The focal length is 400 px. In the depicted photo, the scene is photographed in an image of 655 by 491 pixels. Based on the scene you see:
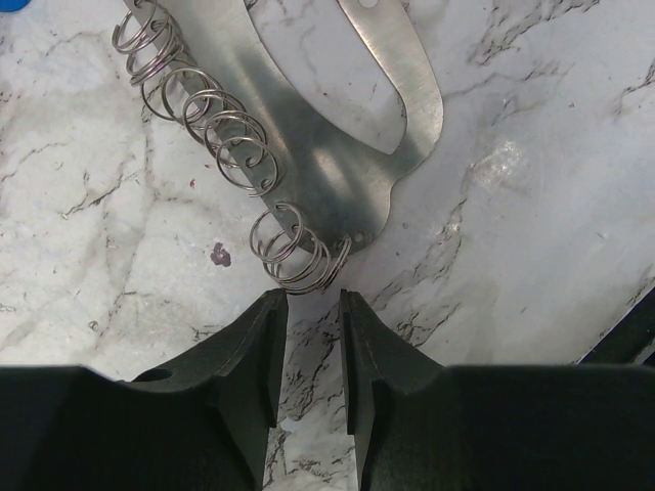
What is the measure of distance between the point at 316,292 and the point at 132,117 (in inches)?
3.85

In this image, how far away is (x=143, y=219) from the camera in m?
0.16

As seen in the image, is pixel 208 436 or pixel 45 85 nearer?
pixel 208 436

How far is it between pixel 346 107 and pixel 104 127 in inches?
3.66

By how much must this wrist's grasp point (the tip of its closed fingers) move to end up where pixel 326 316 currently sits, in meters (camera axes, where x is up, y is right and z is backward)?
(-0.008, 0.005, -0.013)

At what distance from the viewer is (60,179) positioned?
15.5cm

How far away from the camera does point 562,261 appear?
15.9 cm

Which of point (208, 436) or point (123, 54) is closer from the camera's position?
point (208, 436)

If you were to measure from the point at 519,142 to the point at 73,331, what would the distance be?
0.635 feet

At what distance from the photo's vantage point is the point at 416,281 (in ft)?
0.53

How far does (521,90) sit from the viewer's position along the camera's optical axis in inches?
5.92

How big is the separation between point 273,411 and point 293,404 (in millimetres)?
55

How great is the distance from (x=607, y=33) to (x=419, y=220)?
0.10 metres

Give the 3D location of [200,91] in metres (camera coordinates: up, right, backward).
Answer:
(0.060, -0.050, -0.151)

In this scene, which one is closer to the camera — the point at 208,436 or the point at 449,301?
the point at 208,436

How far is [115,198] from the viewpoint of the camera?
0.513 feet

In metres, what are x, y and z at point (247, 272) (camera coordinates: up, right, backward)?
(-0.009, -0.033, -0.160)

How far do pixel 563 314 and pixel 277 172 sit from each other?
128 mm

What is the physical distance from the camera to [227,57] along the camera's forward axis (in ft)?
0.49

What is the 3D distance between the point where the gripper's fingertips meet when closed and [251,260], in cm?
3.1

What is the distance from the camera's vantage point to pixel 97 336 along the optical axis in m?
0.16

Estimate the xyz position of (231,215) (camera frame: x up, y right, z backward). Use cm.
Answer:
(1.4, -3.9, -15.7)

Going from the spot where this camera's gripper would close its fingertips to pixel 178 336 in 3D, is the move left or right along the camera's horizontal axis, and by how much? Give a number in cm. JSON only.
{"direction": "left", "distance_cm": 5.5}

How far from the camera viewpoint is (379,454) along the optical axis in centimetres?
6.1

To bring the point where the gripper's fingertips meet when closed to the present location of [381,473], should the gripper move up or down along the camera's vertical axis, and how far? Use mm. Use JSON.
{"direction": "down", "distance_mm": 18}
